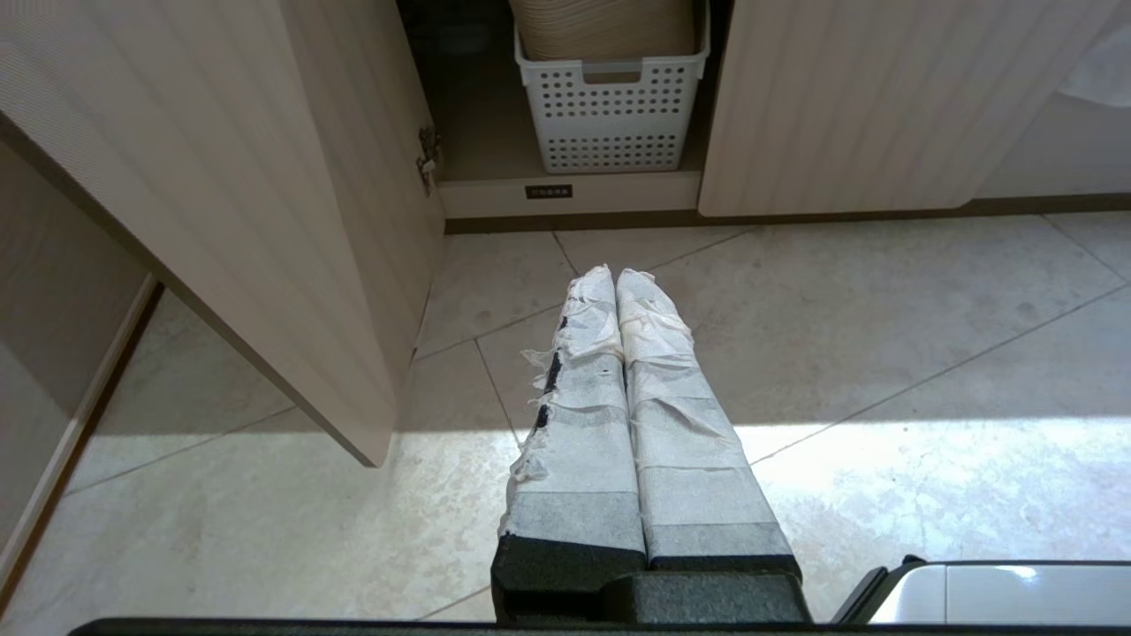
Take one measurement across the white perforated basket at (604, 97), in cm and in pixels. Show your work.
Real size ≈ 22.9 cm
Edges: (530, 105), (696, 89)
Apparent size = sqrt((696 - 530)^2 + (105 - 89)^2) = 167 px
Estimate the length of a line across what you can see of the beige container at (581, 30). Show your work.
Real size ≈ 24.1 cm
Edges: (519, 30), (694, 30)
Apparent size = 694 - 519 = 175 px
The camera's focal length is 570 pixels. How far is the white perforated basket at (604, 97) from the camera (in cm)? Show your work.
Distance = focal length * real size / apparent size = 570 * 22.9 / 167 = 78.2 cm
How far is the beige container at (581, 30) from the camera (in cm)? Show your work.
Distance = focal length * real size / apparent size = 570 * 24.1 / 175 = 78.5 cm
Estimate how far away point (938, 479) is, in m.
0.692
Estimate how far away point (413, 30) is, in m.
1.121
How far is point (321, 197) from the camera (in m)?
0.546
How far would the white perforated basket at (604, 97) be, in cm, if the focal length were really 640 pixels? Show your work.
Distance = focal length * real size / apparent size = 640 * 22.9 / 167 = 87.8 cm
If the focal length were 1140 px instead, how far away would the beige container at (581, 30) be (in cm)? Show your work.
Distance = focal length * real size / apparent size = 1140 * 24.1 / 175 = 157.0 cm
